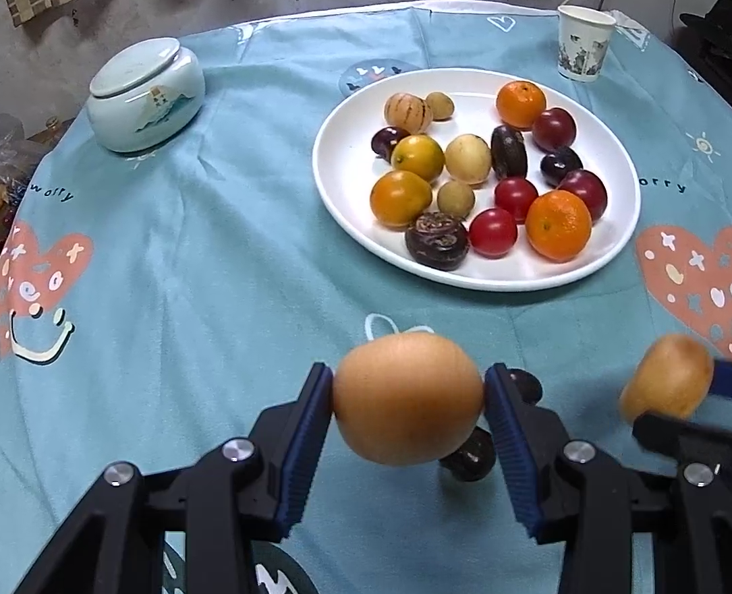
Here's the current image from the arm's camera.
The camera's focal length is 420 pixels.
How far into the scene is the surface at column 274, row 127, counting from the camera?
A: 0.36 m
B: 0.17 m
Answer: A
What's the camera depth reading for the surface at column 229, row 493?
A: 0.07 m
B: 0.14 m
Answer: A
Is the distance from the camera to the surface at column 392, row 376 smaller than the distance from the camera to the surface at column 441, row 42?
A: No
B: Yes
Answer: B
